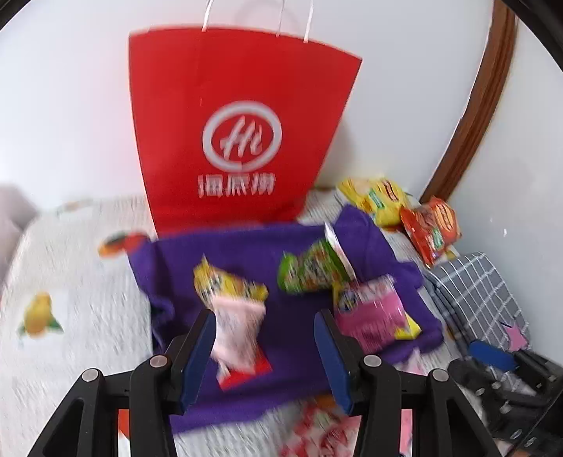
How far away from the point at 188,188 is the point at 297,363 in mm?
235

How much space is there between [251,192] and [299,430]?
0.914 feet

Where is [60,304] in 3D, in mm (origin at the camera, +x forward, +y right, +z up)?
(197, -280, -87)

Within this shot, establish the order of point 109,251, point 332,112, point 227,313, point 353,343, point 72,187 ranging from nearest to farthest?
1. point 353,343
2. point 227,313
3. point 332,112
4. point 109,251
5. point 72,187

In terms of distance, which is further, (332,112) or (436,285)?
(436,285)

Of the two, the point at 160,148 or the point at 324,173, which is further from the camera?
the point at 324,173

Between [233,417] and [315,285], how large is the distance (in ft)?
0.555

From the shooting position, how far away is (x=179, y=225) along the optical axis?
1.033ft

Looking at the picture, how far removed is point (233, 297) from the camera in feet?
0.739

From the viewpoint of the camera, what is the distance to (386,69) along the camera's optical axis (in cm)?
34.1

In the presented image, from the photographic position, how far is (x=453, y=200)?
57.8cm

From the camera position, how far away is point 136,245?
0.975 feet

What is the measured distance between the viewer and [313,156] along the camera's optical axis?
29.4 cm

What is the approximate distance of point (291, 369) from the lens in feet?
0.716

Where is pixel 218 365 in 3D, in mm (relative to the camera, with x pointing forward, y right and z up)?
(202, -60, -133)

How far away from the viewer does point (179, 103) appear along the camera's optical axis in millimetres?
190

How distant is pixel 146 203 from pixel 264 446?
1.276 feet

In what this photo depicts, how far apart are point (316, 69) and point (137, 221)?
32.5cm

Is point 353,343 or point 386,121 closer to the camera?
point 353,343

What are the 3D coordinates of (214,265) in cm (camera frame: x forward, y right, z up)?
(28.9, -8.3, -4.5)

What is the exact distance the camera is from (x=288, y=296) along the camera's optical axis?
28.5cm

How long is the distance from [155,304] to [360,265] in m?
0.280

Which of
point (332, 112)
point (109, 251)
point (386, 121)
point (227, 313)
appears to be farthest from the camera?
point (386, 121)
